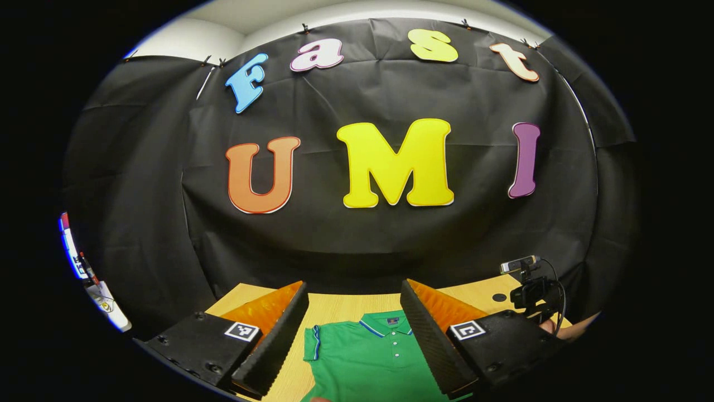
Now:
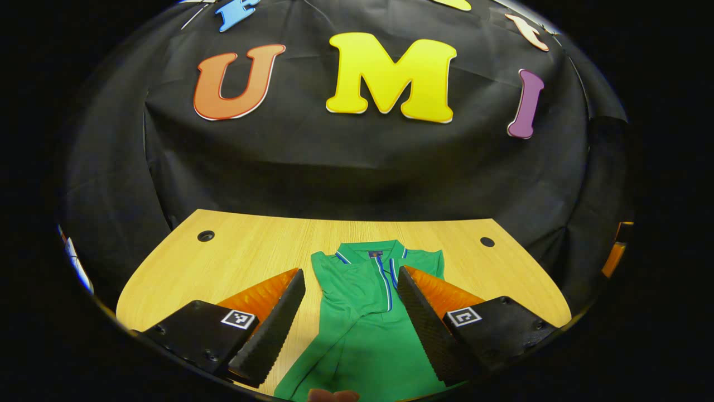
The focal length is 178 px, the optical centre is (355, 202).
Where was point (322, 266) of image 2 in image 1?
[346, 331]
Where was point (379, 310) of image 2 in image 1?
[390, 363]
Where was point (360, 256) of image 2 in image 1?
[379, 322]
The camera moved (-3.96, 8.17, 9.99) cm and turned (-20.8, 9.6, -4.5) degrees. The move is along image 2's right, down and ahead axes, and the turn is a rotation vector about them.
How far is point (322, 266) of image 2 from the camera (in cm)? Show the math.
Match in image 1: (346, 331)
Lens distortion: too large to triangulate
Estimated depth ≈ 32.5 cm
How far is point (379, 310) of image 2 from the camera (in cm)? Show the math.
Match in image 1: (390, 363)
Lens distortion: too large to triangulate
Estimated depth ≈ 24.5 cm
